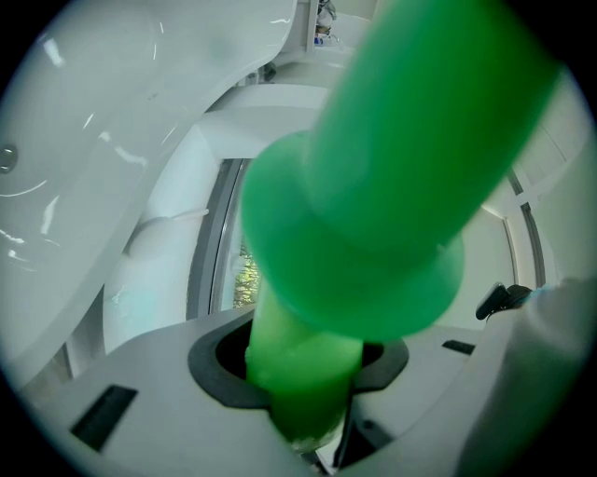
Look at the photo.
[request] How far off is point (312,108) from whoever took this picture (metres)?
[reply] 0.319 m
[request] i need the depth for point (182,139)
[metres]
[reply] 0.266 m
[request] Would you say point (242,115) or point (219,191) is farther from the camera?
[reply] point (219,191)
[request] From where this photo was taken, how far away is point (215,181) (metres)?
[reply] 0.462 m
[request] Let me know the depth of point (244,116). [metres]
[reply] 0.339 m
